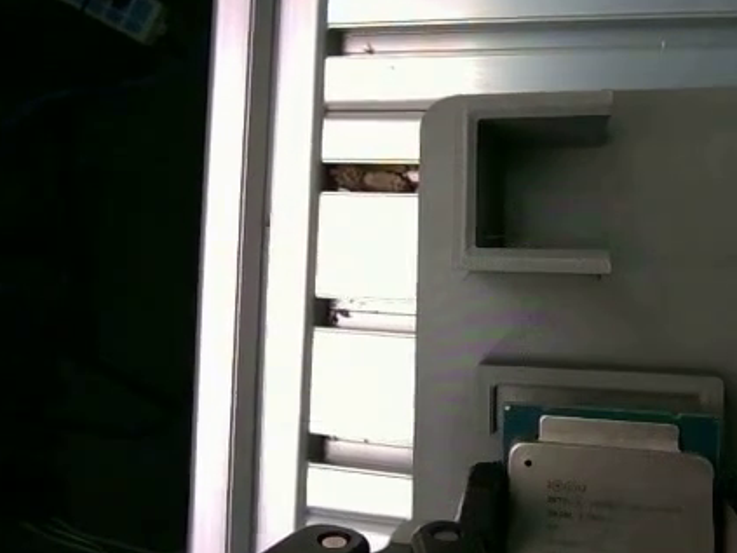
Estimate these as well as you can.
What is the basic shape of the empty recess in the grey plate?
Roughly square
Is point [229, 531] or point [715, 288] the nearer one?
Point [715, 288].
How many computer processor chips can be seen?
One
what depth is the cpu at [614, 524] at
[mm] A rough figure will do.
141 millimetres.
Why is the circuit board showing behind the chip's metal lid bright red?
The circuit board isn't red; it is a blue-green teal colour.
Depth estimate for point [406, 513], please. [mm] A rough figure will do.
195 millimetres.
